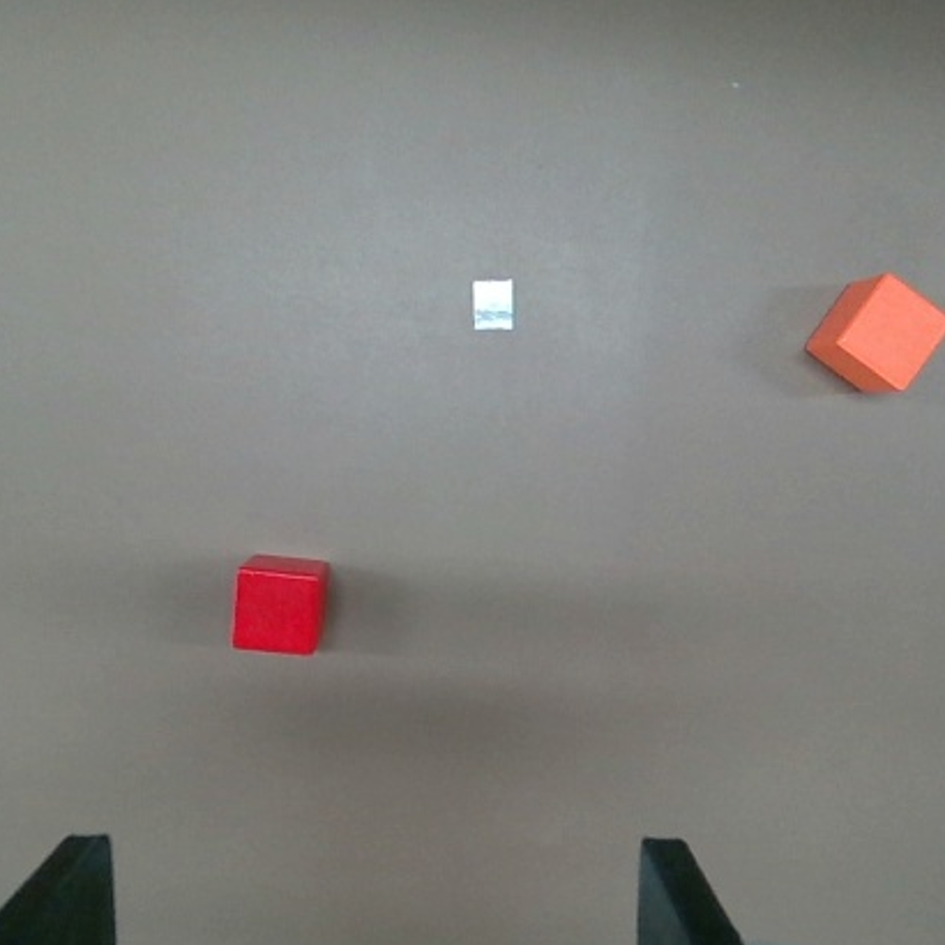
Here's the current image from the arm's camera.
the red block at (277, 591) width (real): 5 centimeters
